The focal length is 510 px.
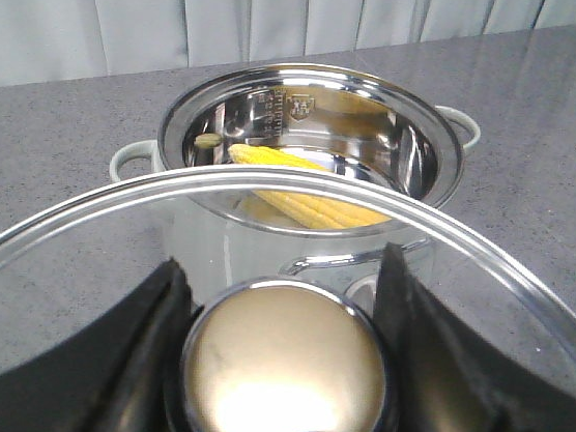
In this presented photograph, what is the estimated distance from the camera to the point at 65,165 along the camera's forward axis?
1.853 ft

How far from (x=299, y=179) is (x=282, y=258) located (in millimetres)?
109

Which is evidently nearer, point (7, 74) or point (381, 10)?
point (7, 74)

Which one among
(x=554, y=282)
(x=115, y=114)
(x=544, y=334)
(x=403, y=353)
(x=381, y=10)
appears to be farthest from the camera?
(x=381, y=10)

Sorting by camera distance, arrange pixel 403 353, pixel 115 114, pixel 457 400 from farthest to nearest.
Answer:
pixel 115 114 → pixel 403 353 → pixel 457 400

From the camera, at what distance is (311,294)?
106 mm

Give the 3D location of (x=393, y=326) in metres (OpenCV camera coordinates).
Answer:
(0.022, 0.024, 0.110)

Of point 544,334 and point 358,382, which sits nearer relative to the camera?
point 358,382

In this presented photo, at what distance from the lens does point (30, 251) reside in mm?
173

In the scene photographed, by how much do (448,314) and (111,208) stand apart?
0.136 metres

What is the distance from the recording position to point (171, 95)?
0.690m

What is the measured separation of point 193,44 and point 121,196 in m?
0.597

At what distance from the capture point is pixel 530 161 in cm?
61.9

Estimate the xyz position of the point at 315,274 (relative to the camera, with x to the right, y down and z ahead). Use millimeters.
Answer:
(16, 33, 292)

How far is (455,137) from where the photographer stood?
0.397m

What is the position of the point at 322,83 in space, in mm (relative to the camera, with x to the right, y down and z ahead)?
(33, -127, 479)

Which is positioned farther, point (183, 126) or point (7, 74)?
point (7, 74)

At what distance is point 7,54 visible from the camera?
65.7cm

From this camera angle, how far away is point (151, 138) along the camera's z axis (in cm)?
61.2

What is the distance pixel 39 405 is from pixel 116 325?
22 mm

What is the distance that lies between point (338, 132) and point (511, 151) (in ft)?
0.875

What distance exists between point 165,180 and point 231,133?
28.1 cm

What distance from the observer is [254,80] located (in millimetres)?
467
